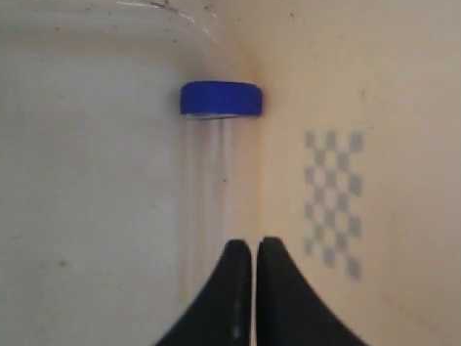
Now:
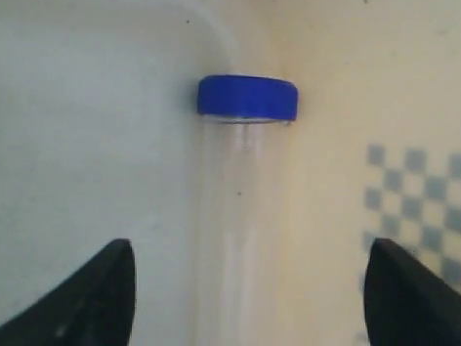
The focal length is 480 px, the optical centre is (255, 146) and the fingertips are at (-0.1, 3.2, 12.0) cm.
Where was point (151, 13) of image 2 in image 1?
[144, 36]
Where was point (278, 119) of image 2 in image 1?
[243, 114]
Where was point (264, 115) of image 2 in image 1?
[231, 112]
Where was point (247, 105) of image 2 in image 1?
[218, 104]
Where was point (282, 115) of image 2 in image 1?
[245, 111]
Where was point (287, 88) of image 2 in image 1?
[250, 89]
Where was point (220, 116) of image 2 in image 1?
[198, 115]
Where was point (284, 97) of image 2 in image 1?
[247, 96]
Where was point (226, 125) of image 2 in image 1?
[204, 121]
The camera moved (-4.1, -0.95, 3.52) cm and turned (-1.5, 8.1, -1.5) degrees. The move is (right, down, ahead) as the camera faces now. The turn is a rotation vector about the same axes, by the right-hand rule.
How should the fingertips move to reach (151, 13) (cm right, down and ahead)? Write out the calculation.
Match in image 1: (144, 36)
Lens distortion: small
Without the rotation = (144, 36) rotated by (1.5, -8.1, 1.5) degrees = (72, 14)
Shift in x = 72 - 151 = -79 px
Pixels from centre = 72 - 255 = -183 px
Depth = (focal length * move right - pixels from centre * move ahead) / shift = (480 * (-4.1) - (-183) * 3.52) / (-79) = (-1968 - (-644.16)) / (-79) = -1323.84 / (-79) = 16.8 cm
Right of the camera = (x - centre x) * depth / focal length = (151 - 255) * 16.8 / 480 = -3.6 cm
Down from the camera = (y - centre y) * depth / focal length = (13 - 146) * 16.8 / 480 = -4.7 cm
Offset = (right, down, depth) - fingertips = (-3.6, -4.7, 16.8) - (-0.1, 3.2, 12.0) = (-3.5, -7.9, 4.8) cm
Is that point where the fingertips would close? no
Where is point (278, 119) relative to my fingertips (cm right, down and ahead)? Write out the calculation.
Match in image 1: (243, 114)
Lens distortion: small
Without the rotation = (243, 114) rotated by (1.5, -8.1, 1.5) degrees = (175, 100)
Shift in x = 175 - 278 = -103 px
Pixels from centre = 175 - 255 = -80 px
Depth = (focal length * move right - pixels from centre * move ahead) / shift = (480 * (-4.1) - (-80) * 3.52) / (-103) = (-1968 - (-281.6)) / (-103) = -1686.4 / (-103) = 16.4 cm
Right of the camera = (x - centre x) * depth / focal length = (278 - 255) * 16.4 / 480 = 0.8 cm
Down from the camera = (y - centre y) * depth / focal length = (119 - 146) * 16.4 / 480 = -0.9 cm
Offset = (right, down, depth) - fingertips = (0.8, -0.9, 16.4) - (-0.1, 3.2, 12.0) = (0.9, -4.1, 4.4) cm
Is that point where the fingertips would close? no
